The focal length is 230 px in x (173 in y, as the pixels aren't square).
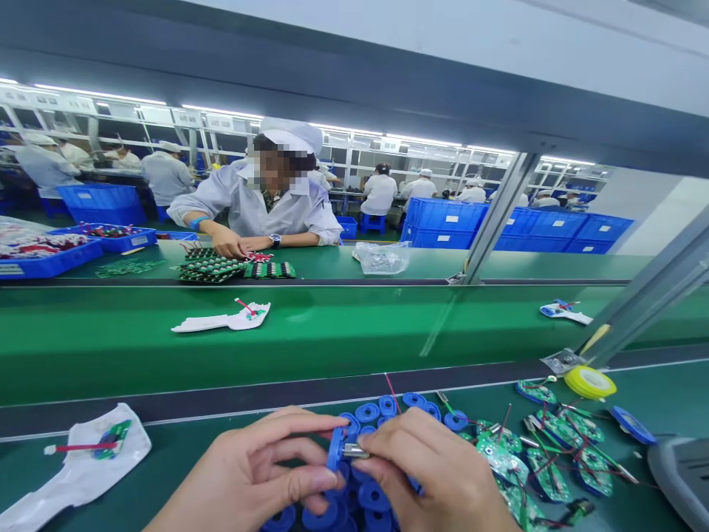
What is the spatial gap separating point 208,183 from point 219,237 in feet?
1.121

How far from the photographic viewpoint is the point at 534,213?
198.3cm

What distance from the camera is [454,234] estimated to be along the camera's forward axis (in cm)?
197.4

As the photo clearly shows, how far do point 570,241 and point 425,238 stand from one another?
67.80 inches

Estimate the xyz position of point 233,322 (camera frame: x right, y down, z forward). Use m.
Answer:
(-0.218, 0.136, 0.433)

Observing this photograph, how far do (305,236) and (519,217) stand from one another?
2089 millimetres

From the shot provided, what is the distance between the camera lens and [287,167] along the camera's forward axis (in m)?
0.736

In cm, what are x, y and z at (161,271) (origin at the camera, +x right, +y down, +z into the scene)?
(-49.3, 1.9, 61.9)

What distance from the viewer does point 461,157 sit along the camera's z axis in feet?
12.331

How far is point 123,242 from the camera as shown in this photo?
2.379ft

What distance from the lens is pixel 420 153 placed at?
392.5 centimetres

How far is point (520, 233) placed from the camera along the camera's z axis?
6.850 ft

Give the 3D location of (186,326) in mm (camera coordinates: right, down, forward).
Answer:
(-291, 139, 418)

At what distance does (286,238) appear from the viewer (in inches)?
34.88

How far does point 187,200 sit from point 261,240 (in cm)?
30.1

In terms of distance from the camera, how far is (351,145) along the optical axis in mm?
3359
